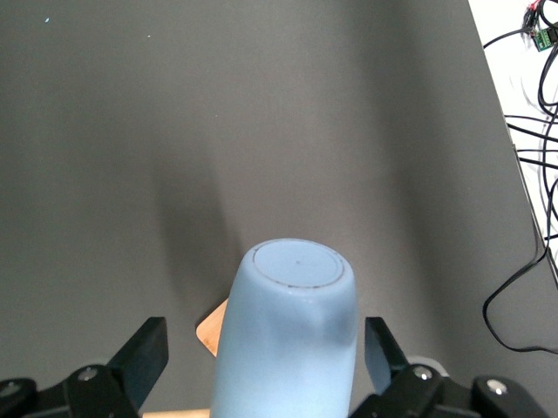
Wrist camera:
Question: How far does the surface at (379, 191) sit from the cup at (291, 340)? Report lengths in inches. Leave out the unit.
Answer: 15.3

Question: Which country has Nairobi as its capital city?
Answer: Kenya

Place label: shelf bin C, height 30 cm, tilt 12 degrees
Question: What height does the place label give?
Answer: 30 cm

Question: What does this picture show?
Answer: A light blue, cup-like object stands upside down on a grey surface between two black gripper fingers, with a tan object partly hidden behind it and black cables at the right.

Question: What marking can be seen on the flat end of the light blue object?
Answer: It has a circular ring just inside its edge.

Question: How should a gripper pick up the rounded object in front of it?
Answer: Gently, by its opposite sides

Question: Guess how far the cup at (291, 340) is from the lens. Report lengths in inches. Leave out the unit.
Answer: 5.5

Question: Which is farther out, the surface at (470, 91) or the surface at (350, 333)?
Answer: surface at (470, 91)

Question: The surface at (379, 191) — depth? Report lengths in inches. Leave out the unit.
Answer: 19.4

